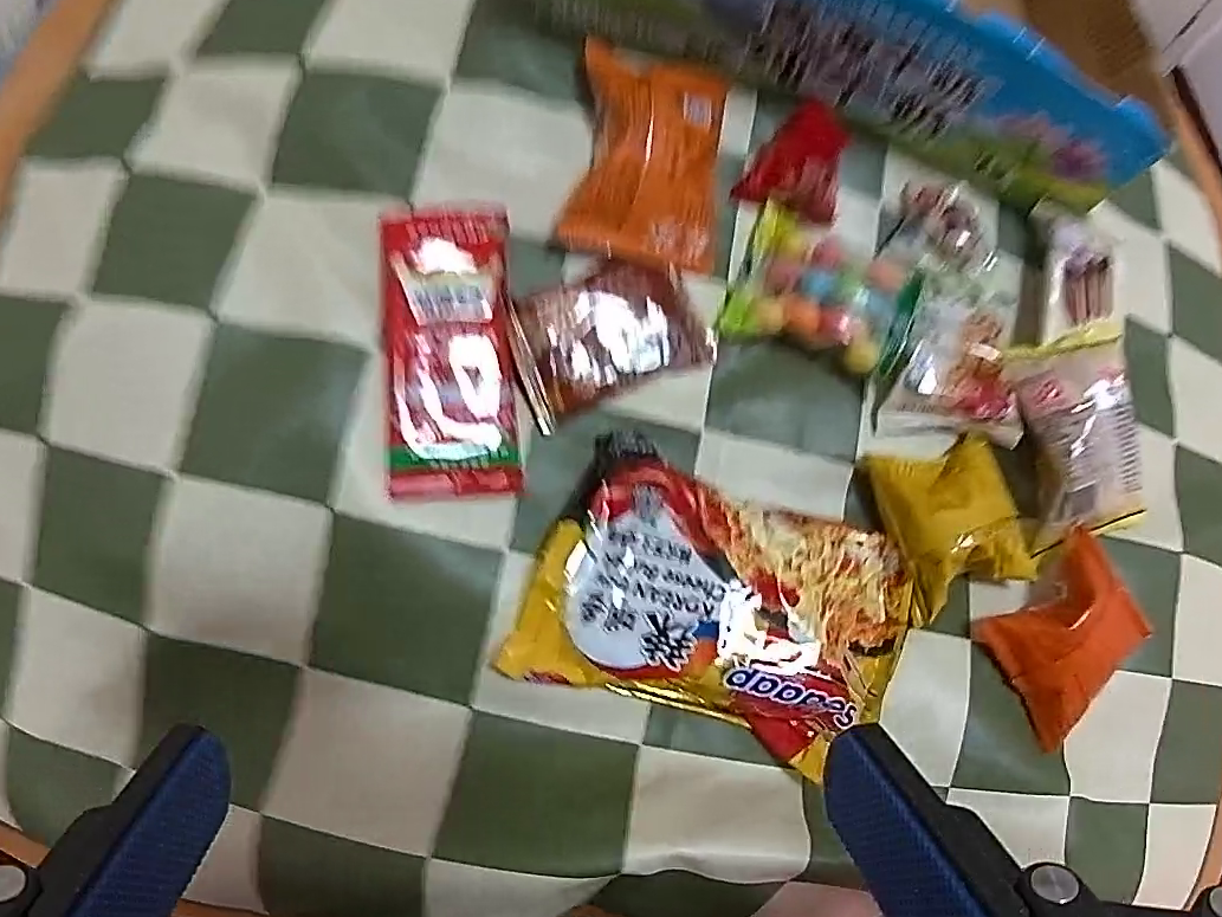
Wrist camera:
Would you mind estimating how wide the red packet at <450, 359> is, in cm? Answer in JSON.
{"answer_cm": 5.0}

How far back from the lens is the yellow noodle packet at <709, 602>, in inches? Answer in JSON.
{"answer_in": 11.0}

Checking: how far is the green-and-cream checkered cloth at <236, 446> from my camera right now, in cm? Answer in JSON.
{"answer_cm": 27.1}

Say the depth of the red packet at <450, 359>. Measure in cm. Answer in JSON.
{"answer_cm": 27.7}

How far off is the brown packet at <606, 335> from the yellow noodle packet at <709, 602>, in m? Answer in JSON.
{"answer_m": 0.113}

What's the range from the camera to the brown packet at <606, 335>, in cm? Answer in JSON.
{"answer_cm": 28.0}

